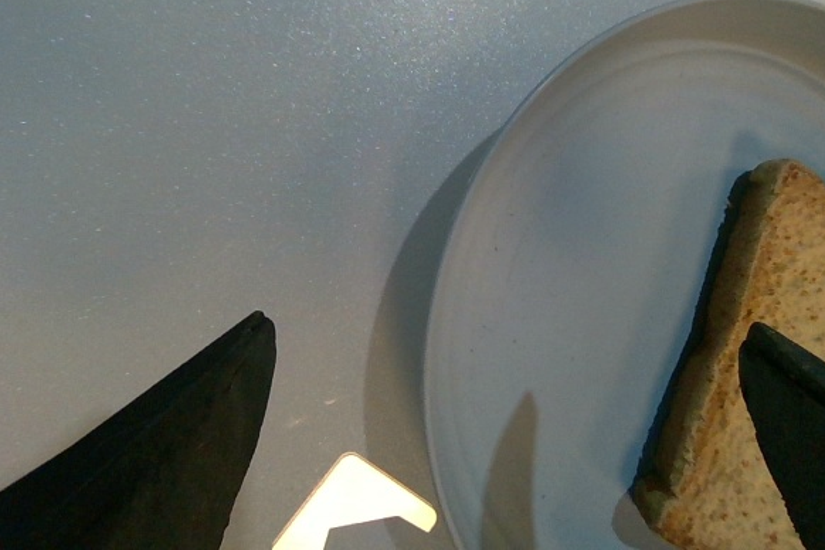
<question>How far into the scene is the plate at (581, 241), counting from the camera? [inches] Roughly is fine. Digits only.</question>
<answer>6</answer>
<question>What is the forward (approach-axis) distance from the jaw tips to the bread at (814, 262)? [inches] Roughly is fine. Digits only.</question>
<answer>2</answer>
<question>How big is the sideways gap from the hand to the plate at (581, 241), and which way? [inches] Roughly is fine.</question>
<answer>1 to the right</answer>
